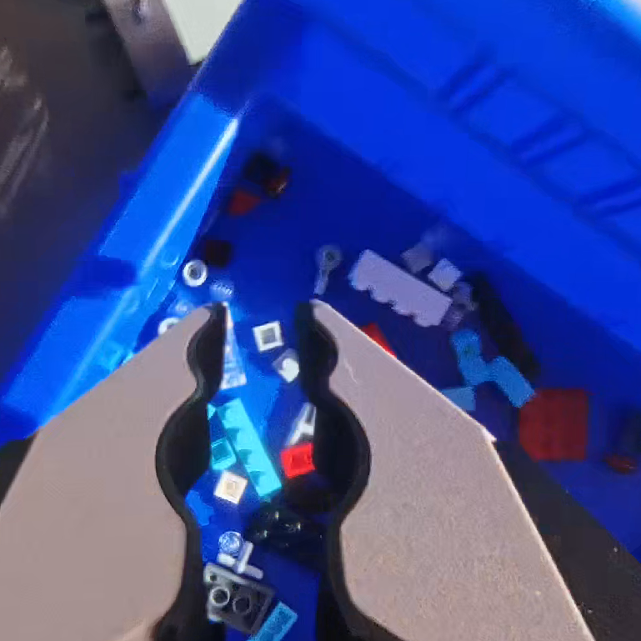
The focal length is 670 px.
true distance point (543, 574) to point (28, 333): 17.7 cm.
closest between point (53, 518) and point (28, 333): Point (53, 518).
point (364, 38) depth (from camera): 17.1 cm.
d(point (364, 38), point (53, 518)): 13.7 cm.
